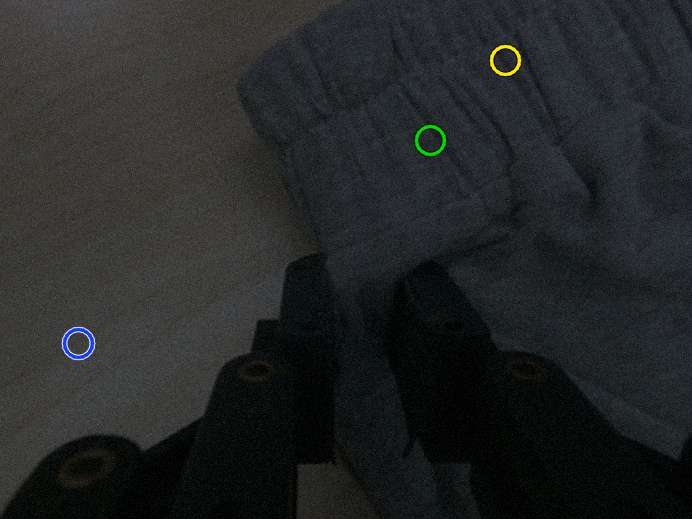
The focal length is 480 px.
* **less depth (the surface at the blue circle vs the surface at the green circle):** the surface at the green circle
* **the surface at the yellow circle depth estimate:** 0.089 m
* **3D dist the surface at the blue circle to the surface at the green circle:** 0.089 m
